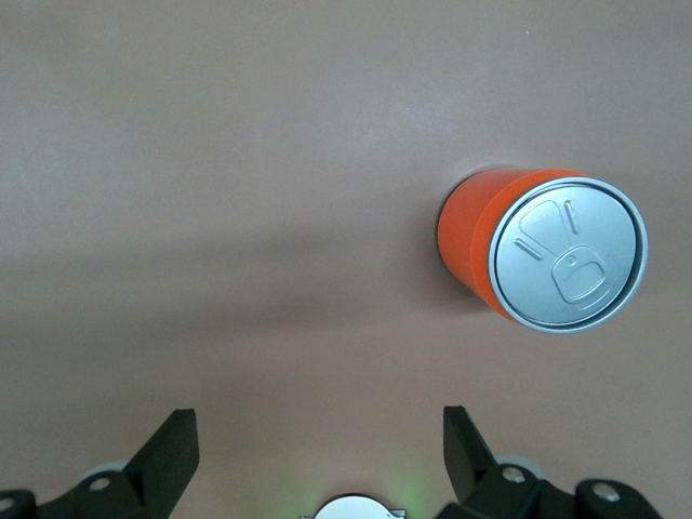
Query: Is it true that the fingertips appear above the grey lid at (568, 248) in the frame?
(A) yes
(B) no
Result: B
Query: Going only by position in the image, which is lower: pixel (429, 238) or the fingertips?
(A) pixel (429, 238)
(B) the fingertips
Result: B
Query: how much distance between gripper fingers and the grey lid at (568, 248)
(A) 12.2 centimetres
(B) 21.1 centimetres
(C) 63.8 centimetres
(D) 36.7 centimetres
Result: D
